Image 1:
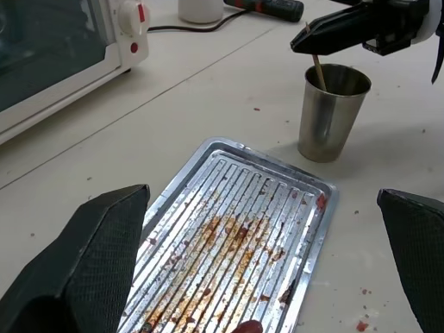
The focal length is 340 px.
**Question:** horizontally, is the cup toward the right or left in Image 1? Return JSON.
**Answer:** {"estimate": "right"}

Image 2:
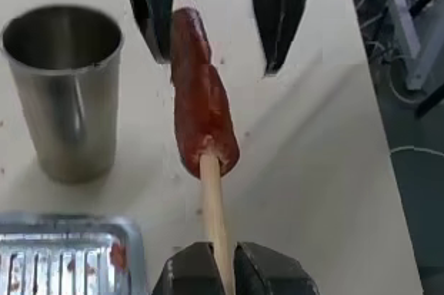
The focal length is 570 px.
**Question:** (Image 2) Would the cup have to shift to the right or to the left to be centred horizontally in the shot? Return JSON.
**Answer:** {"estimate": "right"}

